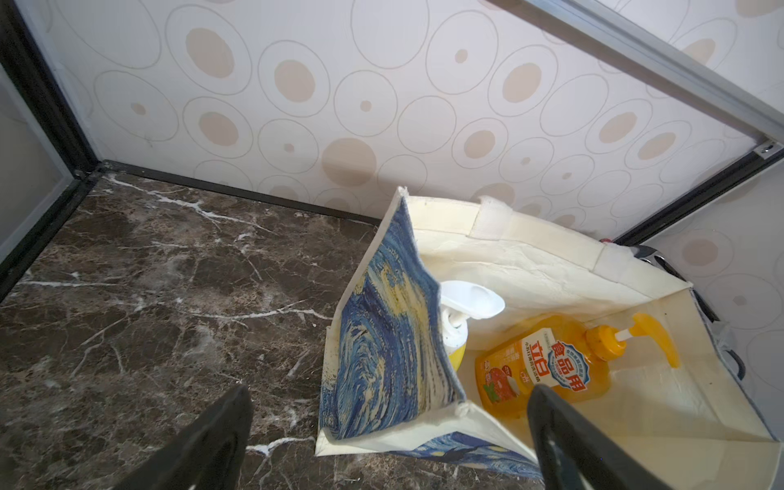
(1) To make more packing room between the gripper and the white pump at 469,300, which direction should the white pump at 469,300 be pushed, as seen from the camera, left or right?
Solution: Right.
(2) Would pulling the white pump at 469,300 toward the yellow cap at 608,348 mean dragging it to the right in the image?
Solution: Yes.
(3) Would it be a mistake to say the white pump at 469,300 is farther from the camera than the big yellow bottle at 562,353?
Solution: Yes.
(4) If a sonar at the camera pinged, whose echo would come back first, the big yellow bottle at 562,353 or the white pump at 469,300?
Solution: The white pump.
